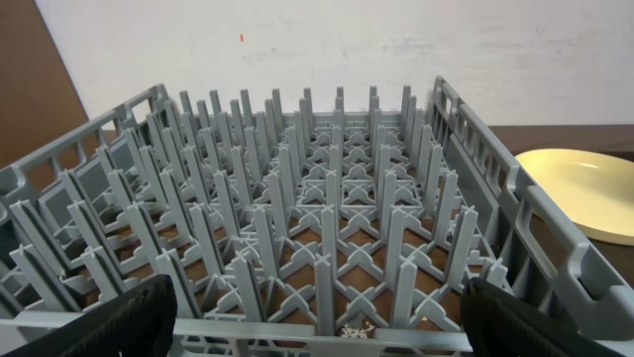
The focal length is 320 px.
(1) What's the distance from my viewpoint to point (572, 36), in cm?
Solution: approximately 50.0 cm
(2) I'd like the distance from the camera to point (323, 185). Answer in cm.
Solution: approximately 40.6 cm
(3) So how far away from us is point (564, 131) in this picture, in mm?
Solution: approximately 550 mm
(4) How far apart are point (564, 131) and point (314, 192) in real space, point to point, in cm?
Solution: approximately 46.6 cm
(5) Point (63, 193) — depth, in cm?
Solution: approximately 36.6 cm
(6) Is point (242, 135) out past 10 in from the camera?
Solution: yes
